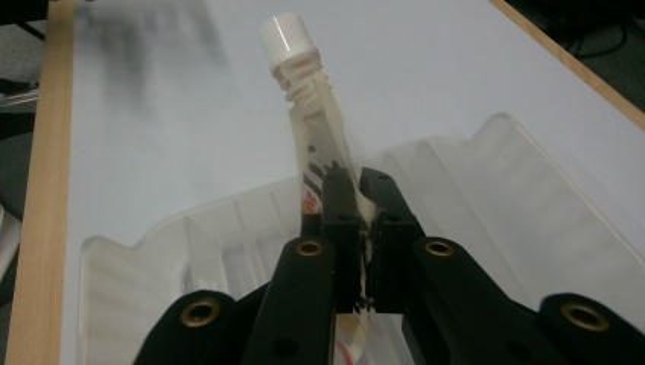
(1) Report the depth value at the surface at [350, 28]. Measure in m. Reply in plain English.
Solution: I'd estimate 0.388 m.
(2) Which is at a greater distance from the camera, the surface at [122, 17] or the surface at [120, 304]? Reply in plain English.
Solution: The surface at [122, 17] is further away.
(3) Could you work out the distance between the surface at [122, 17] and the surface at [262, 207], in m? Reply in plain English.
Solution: About 0.364 m, straight-line.
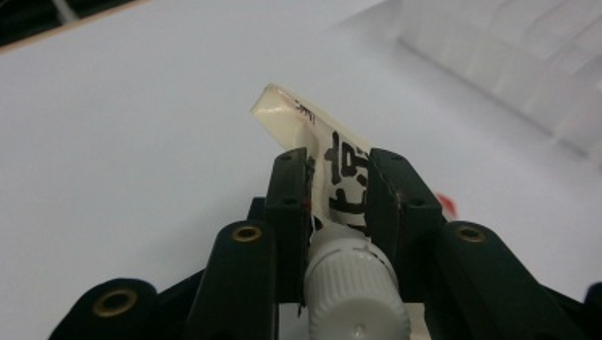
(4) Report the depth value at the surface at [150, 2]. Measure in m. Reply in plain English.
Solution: I'd estimate 0.360 m.
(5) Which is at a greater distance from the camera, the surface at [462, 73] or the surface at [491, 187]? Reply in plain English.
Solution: The surface at [462, 73] is further away.
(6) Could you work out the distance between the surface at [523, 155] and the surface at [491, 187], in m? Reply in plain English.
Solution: About 0.041 m, straight-line.
